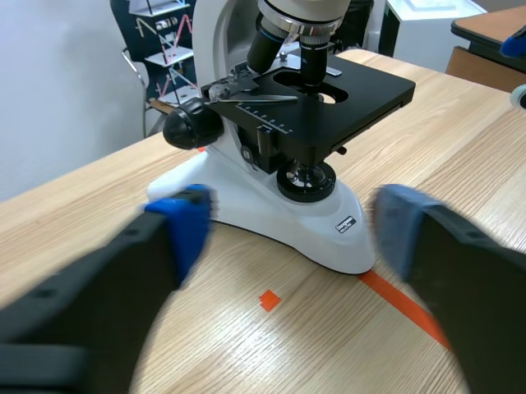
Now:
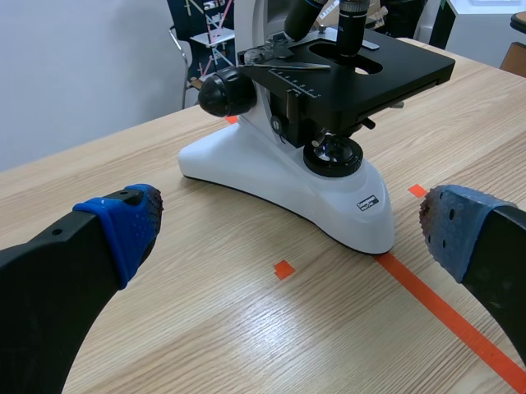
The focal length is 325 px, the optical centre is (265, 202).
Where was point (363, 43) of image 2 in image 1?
[326, 71]
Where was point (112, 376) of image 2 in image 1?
out of view
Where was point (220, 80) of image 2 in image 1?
[185, 114]
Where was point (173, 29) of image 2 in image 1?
[126, 51]
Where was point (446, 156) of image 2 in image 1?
[412, 164]
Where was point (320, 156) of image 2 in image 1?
[294, 182]
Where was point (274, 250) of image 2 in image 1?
[258, 281]
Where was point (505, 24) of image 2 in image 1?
[445, 28]
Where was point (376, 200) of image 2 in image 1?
[353, 221]
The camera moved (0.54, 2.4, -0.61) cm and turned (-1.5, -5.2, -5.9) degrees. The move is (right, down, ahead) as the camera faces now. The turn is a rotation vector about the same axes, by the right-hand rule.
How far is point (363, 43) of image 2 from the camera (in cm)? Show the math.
Match in image 1: (326, 71)
Lens distortion: small
With the camera's turn undone = (326, 71) rotated by (1.5, 5.2, 5.9) degrees = (372, 67)
Parallax in y = 67 − 43 = 24 px
Pixels from centre = 67 − 202 = -135 px
Depth = (focal length × move down − pixels from centre × move ahead) / parallax = (325 × 2.4 − (-135) × (-0.61)) / 24 = (780 − 82.35) / 24 = 697.65 / 24 = 29.1 cm
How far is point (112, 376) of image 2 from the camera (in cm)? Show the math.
Match in image 1: out of view, so can't triangulate
Estimated depth ≈ 28.2 cm
